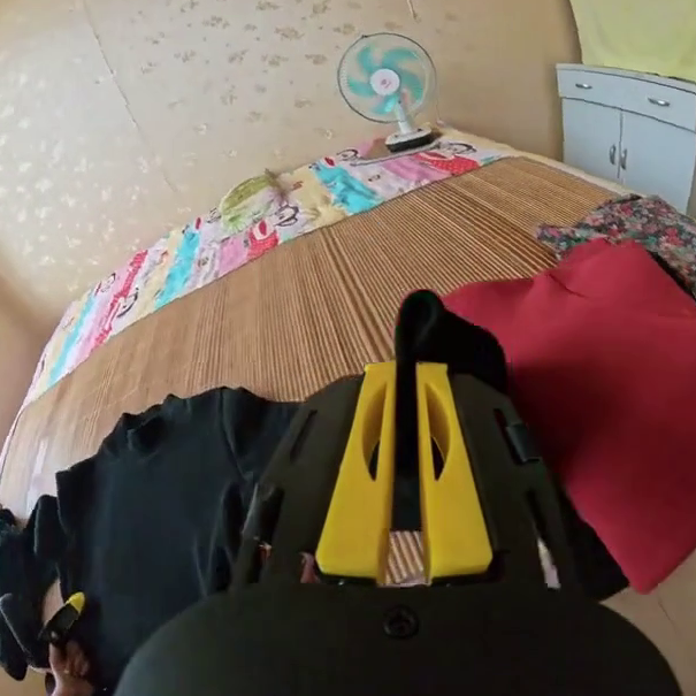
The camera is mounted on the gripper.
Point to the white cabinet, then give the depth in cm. (642, 134), 103 cm
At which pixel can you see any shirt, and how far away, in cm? (158, 501), 47 cm
